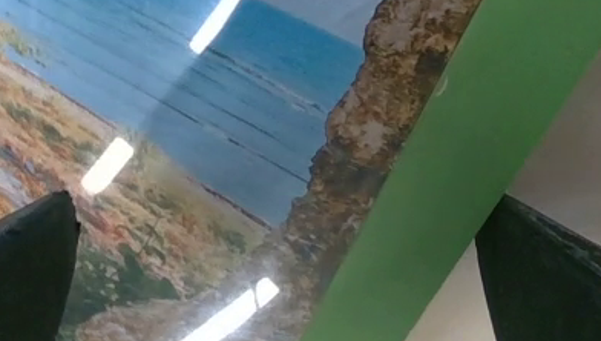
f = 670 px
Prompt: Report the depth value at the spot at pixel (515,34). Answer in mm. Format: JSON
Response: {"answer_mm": 123}

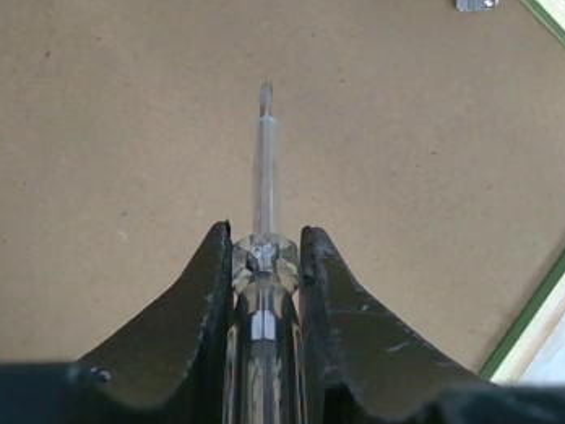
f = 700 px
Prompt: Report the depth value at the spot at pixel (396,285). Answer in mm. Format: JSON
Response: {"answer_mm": 331}

